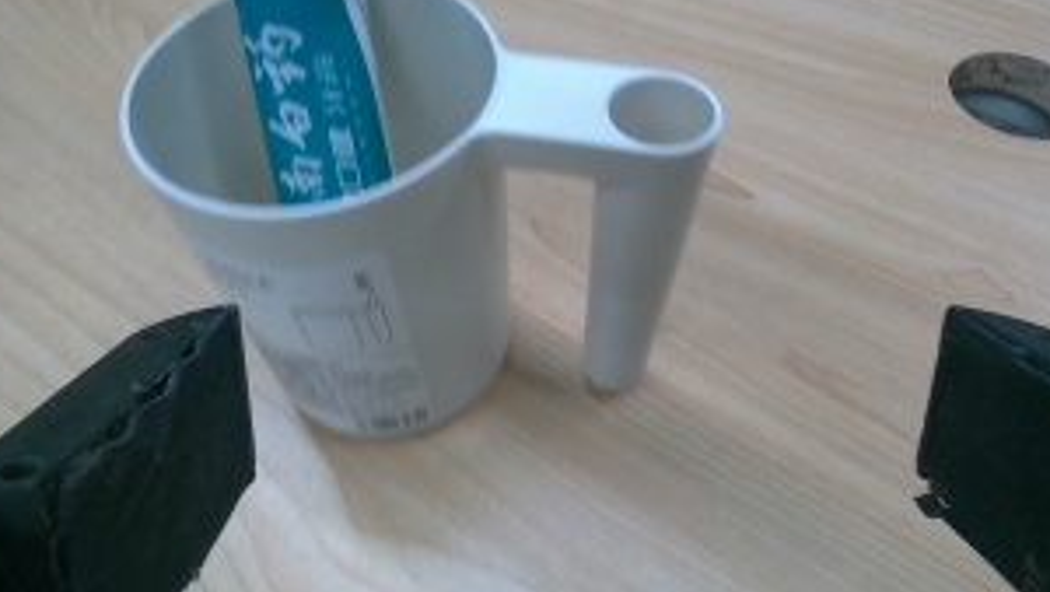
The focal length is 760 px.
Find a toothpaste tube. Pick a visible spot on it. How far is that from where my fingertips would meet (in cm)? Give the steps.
Where the fingertips would meet: at (580, 331), depth ≈ 11.2 cm
Toothpaste tube: at (295, 26), depth ≈ 14.3 cm
Forward = object depth - fingertip depth = 14.3 - 11.2 = 3.1 cm
Right of the fingertips ≈ -5.1 cm
Down from the fingertips ≈ -5.6 cm
Straight-line distance = √(forward² + right² + down²) = √(3.1² + (-5.1)² + (-5.6)²) = 8.2 cm
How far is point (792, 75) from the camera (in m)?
0.293
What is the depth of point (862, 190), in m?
0.256
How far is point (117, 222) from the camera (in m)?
0.263
